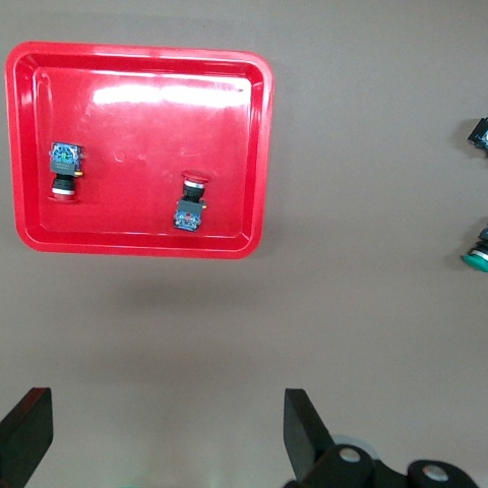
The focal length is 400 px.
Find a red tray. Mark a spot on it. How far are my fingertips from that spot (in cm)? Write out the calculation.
Where the fingertips would meet: pixel (169, 397), depth ≈ 16.4 cm
Red tray: pixel (154, 114), depth ≈ 52.2 cm
Forward = object depth - fingertip depth = 52.2 - 16.4 = 35.8 cm
Right of the fingertips ≈ -4.3 cm
Down from the fingertips ≈ -24.0 cm
Total distance = √(forward² + right² + down²) = √(35.8² + (-4.3)² + (-24.0)²) = 43.3 cm
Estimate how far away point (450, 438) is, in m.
0.653
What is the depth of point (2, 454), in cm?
11.4
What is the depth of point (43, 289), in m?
0.580
